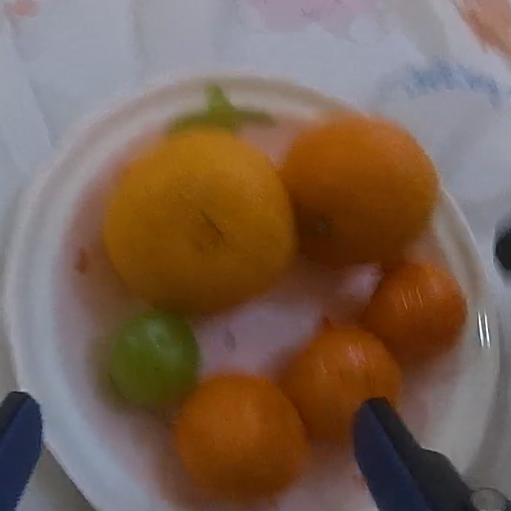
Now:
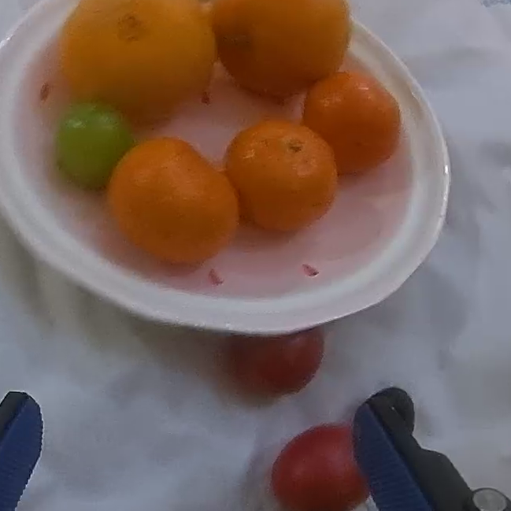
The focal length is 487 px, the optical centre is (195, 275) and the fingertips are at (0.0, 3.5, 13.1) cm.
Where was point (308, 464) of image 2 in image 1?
out of view
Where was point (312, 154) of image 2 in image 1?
[380, 375]
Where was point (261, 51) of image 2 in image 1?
[341, 244]
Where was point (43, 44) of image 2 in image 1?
[81, 192]
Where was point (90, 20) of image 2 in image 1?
[152, 210]
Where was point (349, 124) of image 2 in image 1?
[418, 327]
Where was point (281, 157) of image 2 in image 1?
[351, 390]
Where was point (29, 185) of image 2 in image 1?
[74, 399]
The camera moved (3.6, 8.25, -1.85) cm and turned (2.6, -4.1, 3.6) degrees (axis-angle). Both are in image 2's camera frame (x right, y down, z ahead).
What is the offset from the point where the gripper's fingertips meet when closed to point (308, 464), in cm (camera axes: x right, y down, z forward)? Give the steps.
Match in image 1: out of view, so can't triangulate
Depth by eye ~ 13.9 cm
Right of the camera ~ 3.5 cm
Down from the camera ~ 5.8 cm
From the fingertips = (right, down, depth) - fingertips = (3.5, 5.8, 13.9) - (0.0, 3.5, 13.1) = (3.5, 2.3, 0.8) cm
Between the fingers? no
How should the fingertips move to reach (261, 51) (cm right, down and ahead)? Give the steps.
Match in image 1: (341, 244)
Lens distortion: too large to triangulate
Depth by eye ~ 18.3 cm
Right of the camera ~ 2.7 cm
Down from the camera ~ -9.1 cm
From the fingertips = (right, down, depth) - fingertips = (2.7, -9.1, 18.3) - (0.0, 3.5, 13.1) = (2.7, -12.6, 5.2) cm
Between the fingers? no
